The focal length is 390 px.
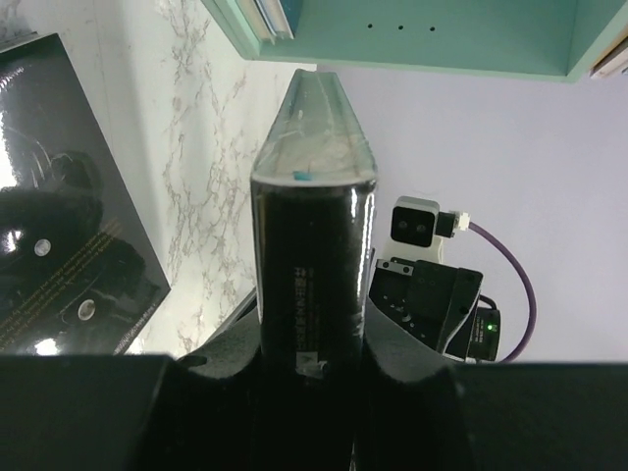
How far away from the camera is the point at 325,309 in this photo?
0.074 meters

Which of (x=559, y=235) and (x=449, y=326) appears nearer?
(x=449, y=326)

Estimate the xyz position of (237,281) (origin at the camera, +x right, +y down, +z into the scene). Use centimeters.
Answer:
(-11.4, 6.1, 53.6)

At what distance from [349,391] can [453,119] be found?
727mm

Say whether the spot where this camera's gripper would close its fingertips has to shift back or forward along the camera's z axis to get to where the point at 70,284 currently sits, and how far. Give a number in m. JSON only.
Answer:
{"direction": "forward", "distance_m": 0.090}

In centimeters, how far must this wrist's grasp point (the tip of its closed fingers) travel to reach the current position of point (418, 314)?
21.9

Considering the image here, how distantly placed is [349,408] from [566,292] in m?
0.869

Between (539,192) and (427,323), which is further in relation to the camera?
(539,192)

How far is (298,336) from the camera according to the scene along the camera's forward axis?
76 millimetres

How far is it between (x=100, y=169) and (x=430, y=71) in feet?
1.056

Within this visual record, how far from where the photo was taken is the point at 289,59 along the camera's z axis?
41.7 cm

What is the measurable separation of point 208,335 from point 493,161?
750 millimetres

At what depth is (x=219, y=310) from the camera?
496mm

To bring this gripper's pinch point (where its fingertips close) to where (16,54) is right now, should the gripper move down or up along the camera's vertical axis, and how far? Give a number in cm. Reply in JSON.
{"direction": "up", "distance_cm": 10.9}

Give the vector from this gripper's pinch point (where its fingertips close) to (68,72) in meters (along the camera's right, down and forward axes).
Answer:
(-0.142, -0.113, 0.067)

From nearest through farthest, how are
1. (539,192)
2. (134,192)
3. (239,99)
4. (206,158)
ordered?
(134,192)
(206,158)
(239,99)
(539,192)

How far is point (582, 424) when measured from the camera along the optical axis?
0.032m

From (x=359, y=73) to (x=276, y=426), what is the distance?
74.3 cm

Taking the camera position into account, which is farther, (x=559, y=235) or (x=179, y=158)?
(x=559, y=235)

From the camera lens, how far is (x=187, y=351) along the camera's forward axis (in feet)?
0.269

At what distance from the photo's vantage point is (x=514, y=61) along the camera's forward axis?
0.369 m

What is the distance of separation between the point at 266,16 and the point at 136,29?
139 mm

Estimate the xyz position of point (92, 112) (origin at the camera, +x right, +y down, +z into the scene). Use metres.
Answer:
(-0.141, -0.078, 0.236)

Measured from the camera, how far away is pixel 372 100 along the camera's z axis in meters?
0.745

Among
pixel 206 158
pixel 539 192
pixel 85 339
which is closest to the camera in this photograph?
pixel 85 339

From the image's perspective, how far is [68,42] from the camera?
0.758ft

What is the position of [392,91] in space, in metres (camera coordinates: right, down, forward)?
(0.137, -0.278, 0.730)
